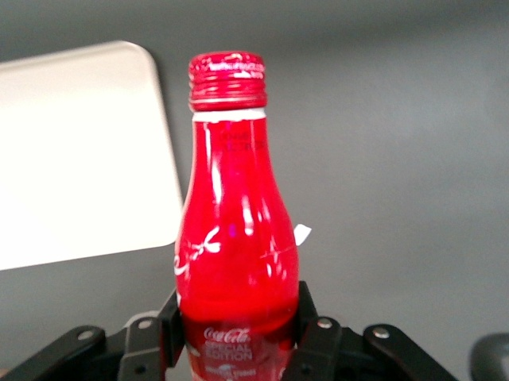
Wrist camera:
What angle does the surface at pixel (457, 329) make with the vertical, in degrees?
90°.

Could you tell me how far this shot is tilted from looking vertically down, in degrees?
8°.

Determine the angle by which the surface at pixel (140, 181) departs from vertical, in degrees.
88°.

